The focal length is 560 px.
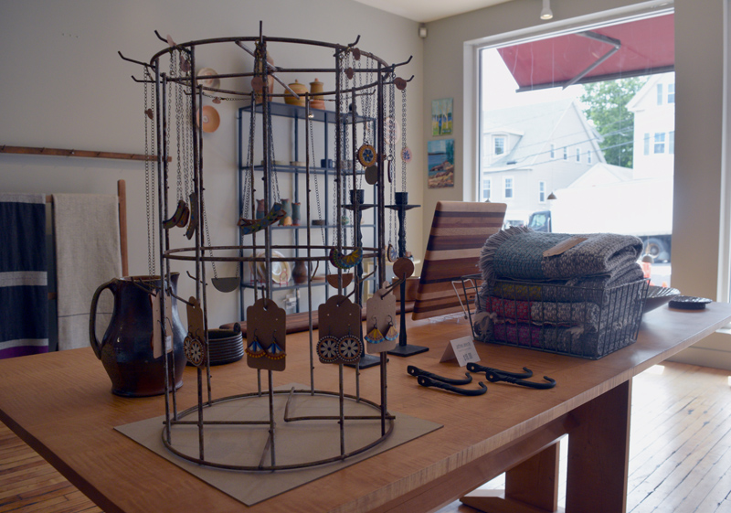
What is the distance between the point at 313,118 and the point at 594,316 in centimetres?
317

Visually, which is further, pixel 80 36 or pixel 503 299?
pixel 80 36

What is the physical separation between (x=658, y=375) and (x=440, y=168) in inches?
95.9

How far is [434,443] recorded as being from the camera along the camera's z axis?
2.51 ft

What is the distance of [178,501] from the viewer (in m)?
0.61

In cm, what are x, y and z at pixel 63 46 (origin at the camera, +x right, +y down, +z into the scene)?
(-160, -111, 297)

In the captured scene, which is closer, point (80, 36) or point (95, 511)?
point (95, 511)

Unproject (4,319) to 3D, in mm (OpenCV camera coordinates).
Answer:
(-1665, 290, 2582)

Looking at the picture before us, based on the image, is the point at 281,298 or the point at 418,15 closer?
the point at 281,298

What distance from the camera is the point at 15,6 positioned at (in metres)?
2.79

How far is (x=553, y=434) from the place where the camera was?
4.61 ft

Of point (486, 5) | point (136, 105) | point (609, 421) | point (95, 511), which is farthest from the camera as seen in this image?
point (486, 5)

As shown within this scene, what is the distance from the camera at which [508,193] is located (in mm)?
4855

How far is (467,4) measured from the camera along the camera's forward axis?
460 centimetres

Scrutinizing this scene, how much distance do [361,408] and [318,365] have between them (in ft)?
1.09

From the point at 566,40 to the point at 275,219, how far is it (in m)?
4.50

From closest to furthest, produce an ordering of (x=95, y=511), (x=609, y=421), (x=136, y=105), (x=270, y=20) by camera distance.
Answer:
(x=609, y=421) → (x=95, y=511) → (x=136, y=105) → (x=270, y=20)

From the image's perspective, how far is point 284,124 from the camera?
404 centimetres

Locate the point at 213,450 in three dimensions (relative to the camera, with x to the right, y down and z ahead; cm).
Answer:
(-20, 26, 74)

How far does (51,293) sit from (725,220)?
13.3 feet

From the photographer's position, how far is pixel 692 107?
145 inches

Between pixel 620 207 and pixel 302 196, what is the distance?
95.2 inches

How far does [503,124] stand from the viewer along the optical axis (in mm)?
4863
